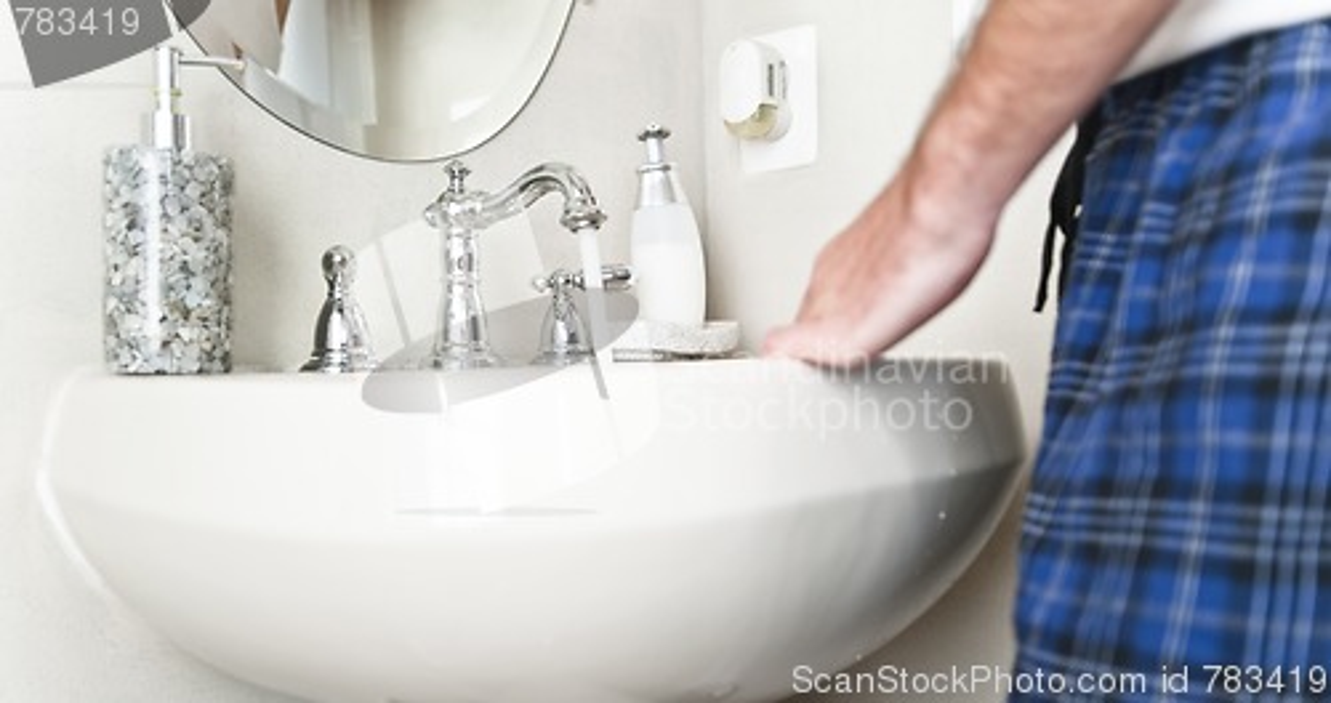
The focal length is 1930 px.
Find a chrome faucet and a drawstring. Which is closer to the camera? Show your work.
Chrome faucet: at (464, 251), depth ≈ 123.2 cm
Drawstring: at (1066, 209), depth ≈ 102.1 cm
Comparison: 102.1 < 123.2
Closer to the camera: drawstring
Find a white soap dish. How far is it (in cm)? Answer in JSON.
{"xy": [677, 342], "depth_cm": 131.9}
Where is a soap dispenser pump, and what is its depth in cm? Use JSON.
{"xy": [169, 240], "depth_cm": 108.2}
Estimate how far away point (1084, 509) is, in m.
0.877
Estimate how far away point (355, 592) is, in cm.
91.6
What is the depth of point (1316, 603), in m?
0.811
